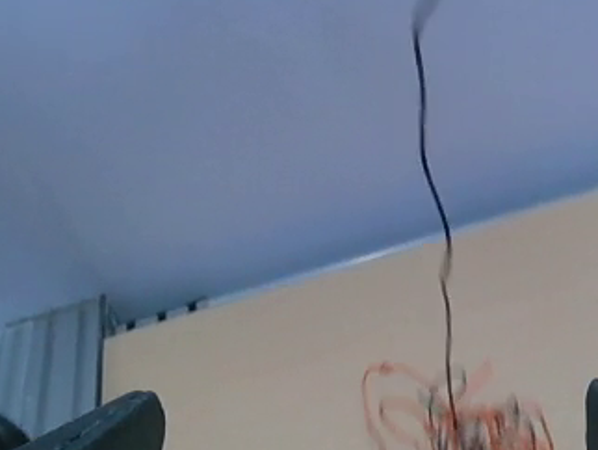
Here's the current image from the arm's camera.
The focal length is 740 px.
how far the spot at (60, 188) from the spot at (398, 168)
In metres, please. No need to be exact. 0.30 m
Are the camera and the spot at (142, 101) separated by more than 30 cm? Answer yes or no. yes
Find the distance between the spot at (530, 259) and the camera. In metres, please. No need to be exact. 0.62 m
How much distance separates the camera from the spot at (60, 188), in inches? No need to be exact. 26 in
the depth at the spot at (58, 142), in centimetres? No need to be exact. 64 cm
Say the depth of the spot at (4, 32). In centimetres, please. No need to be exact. 59 cm
